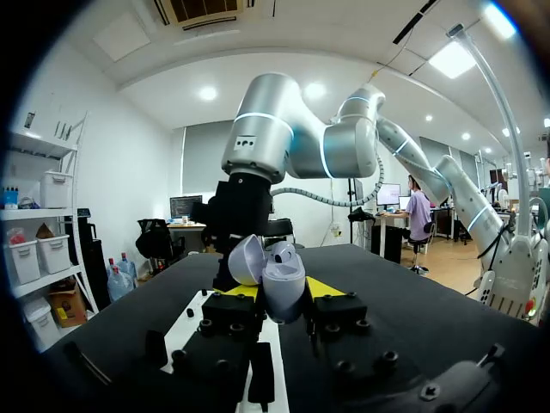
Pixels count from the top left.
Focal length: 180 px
> Tell me the distance from the viewpoint to the spot at pixel (350, 335).
1. 24 cm
2. 3 cm
3. 6 cm
4. 12 cm
3
> From the camera, how far is the spot at pixel (235, 61)?
1. 140 cm
2. 72 cm
3. 274 cm
4. 37 cm
1
> What's the straight distance from the spot at pixel (179, 85) over to the spot at pixel (297, 239)?
1. 113 cm
2. 71 cm
3. 181 cm
4. 290 cm
4
